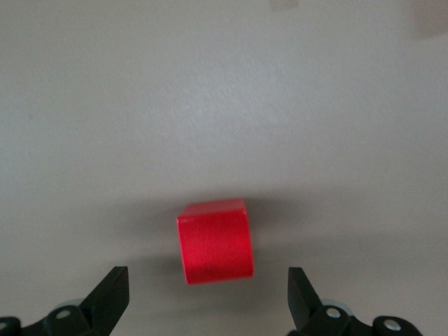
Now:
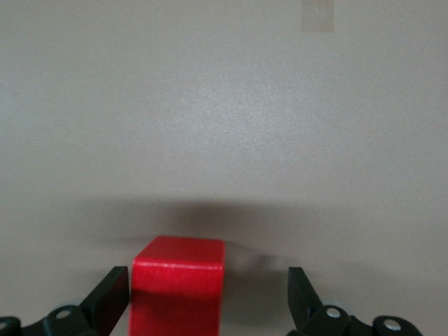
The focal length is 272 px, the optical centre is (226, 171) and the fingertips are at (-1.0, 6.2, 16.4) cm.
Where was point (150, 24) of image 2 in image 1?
[145, 32]
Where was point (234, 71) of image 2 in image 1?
[222, 56]
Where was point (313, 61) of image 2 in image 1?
[286, 35]
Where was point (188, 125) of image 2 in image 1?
[194, 110]
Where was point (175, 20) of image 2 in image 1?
[165, 24]
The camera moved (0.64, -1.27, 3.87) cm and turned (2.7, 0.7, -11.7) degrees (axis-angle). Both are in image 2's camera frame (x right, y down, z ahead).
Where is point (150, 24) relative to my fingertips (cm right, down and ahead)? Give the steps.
In image 1: (145, 32)
Lens distortion: small
Corrected for the turn = (145, 32) rotated by (-2.7, -0.7, 11.7) degrees = (171, 34)
Parallax in x = 171 − 150 = 21 px
Pixels from centre = 171 − 226 = -55 px
Depth = (focal length × move right − pixels from centre × move ahead) ÷ parallax = (272 × 0.64 − (-55) × 3.87) ÷ 21 = (174.08 − (-212.85)) ÷ 21 = 386.93 ÷ 21 = 18.4 cm
Right of the camera = (x − centre x) × depth ÷ focal length = (150 − 226) × 18.4 ÷ 272 = -5.1 cm
Down from the camera = (y − centre y) × depth ÷ focal length = (24 − 171) × 18.4 ÷ 272 = -9.9 cm
From the fingertips = (right, down, depth) − fingertips = (-5.1, -9.9, 18.4) − (-1.0, 6.2, 16.4) = (-4.1, -16.1, 2.0) cm
Would closing now pinch that exact spot? no
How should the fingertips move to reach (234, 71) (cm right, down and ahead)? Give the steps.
In image 1: (222, 56)
Lens distortion: small
Corrected for the turn = (222, 56) rotated by (-2.7, -0.7, 11.7) degrees = (240, 72)
Parallax in x = 240 − 234 = 6 px, too small to triangulate
Depth by eye ≈ 18.5 cm
Right of the camera = (x − centre x) × depth ÷ focal length = (234 − 226) × 18.5 ÷ 272 = 0.5 cm
Down from the camera = (y − centre y) × depth ÷ focal length = (71 − 171) × 18.5 ÷ 272 = -6.8 cm
From the fingertips = (right, down, depth) − fingertips = (0.5, -6.8, 18.5) − (-1.0, 6.2, 16.4) = (1.5, -13.0, 2.1) cm
Would closing now pinch that exact spot? no
